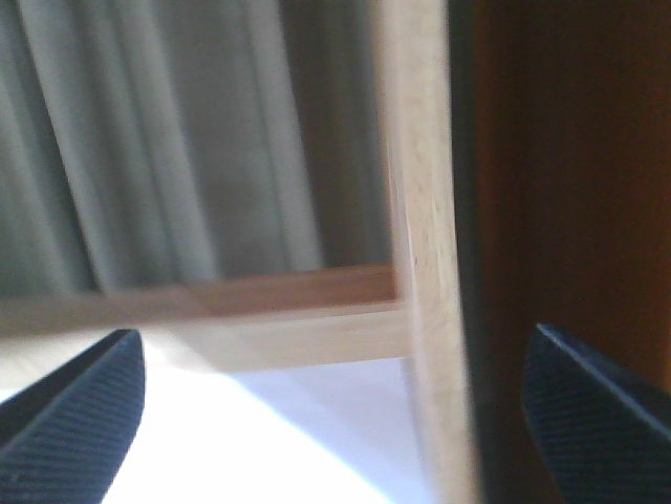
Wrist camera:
* **estimated depth of the point at <108, 154>:** 24.2 in
* **the point at <164, 264> to the point at <52, 474> straight line:** 24.2 in
* **nearer item, the point at <572, 343> vs the point at <52, 474>:** The point at <52, 474>
* **depth at the point at <208, 203>:** 25.3 in
